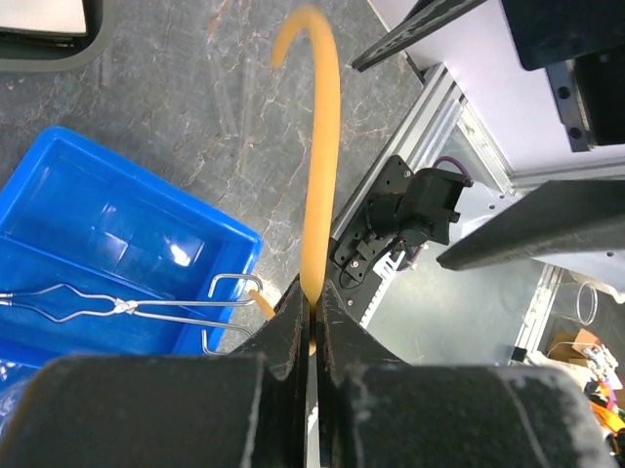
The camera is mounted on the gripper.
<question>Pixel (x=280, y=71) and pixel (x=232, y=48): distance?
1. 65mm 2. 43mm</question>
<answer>1.</answer>
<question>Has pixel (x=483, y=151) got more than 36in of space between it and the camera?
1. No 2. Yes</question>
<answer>1.</answer>
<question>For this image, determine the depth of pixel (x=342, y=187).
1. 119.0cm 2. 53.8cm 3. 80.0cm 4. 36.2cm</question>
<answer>2.</answer>
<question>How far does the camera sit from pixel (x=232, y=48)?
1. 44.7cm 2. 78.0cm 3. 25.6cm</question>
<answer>1.</answer>
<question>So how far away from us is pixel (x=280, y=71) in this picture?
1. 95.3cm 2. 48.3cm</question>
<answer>2.</answer>
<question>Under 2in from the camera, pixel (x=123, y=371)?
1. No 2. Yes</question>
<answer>2.</answer>
